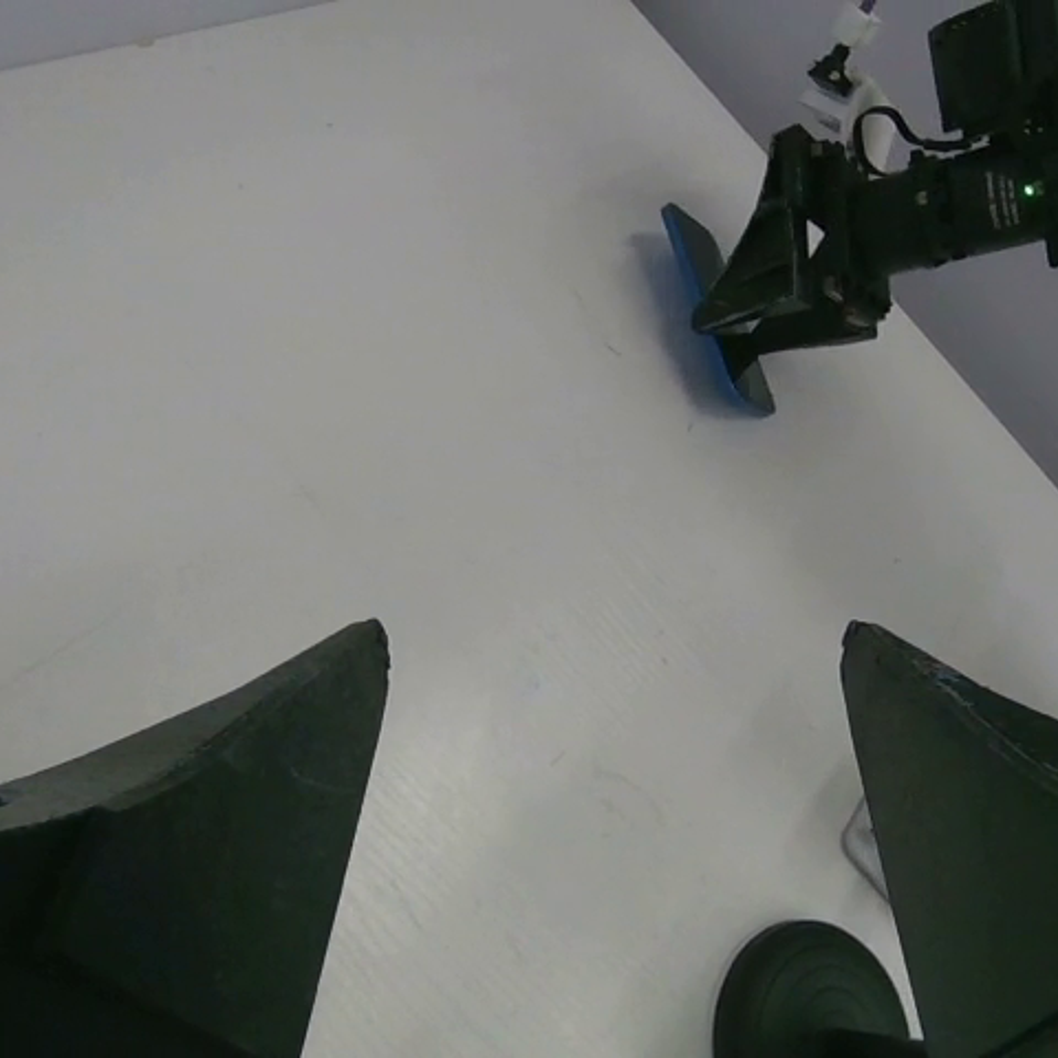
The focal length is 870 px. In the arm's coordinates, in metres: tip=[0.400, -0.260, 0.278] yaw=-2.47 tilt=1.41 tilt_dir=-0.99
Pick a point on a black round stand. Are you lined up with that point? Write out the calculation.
Black round stand: at (805, 990)
Where the gripper would land if it went straight down: (306, 853)
Gap right in the image ≈ 0.238 m
Gap up in the image ≈ -0.049 m
Image right, in the arm's axes = (cos(yaw), sin(yaw)) = (cos(-2.47), sin(-2.47)) = (-0.783, -0.622)
Image up, in the arm's axes = (-sin(yaw), cos(yaw)) = (0.622, -0.783)
Move = gap right × image right + gap up × image up = 0.238 × (-0.783, -0.622) + (-0.049) × (0.622, -0.783) = (-0.217, -0.110) m
Target = tip + move = (0.400, -0.260) + (-0.217, -0.110) = (0.183, -0.370) m
Distance to move = √((-0.217)² + (-0.110)²) = 0.243 m
Lined up (within 0.02 m)? 0.243 ≥ 0.02, so no
